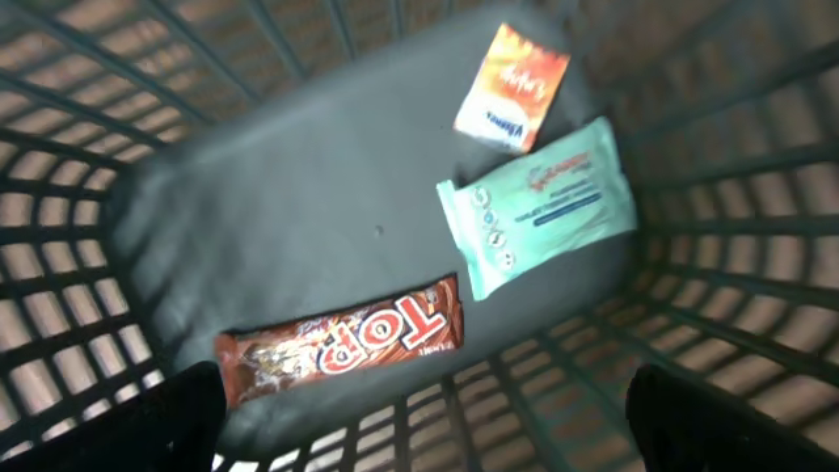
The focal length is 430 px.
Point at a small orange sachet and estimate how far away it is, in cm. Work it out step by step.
Location: (513, 87)
Opposite edges: (489, 141), (534, 43)
Apparent size = sqrt((534 - 489)^2 + (141 - 43)^2) = 108 px
True size ≈ 7.2 cm
Depth = focal length * true size / apparent size = 430 * 7.2 / 108 = 28.7 cm
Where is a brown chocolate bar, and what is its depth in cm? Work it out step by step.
Location: (340, 357)
Opposite edges: (222, 371), (462, 309)
Apparent size = sqrt((462 - 222)^2 + (371 - 309)^2) = 248 px
True size ≈ 17.0 cm
Depth = focal length * true size / apparent size = 430 * 17.0 / 248 = 29.5 cm
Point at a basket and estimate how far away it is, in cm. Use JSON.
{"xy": [92, 91], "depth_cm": 21.1}
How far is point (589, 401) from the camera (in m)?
0.208
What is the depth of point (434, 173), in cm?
30.5
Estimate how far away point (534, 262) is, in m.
0.285
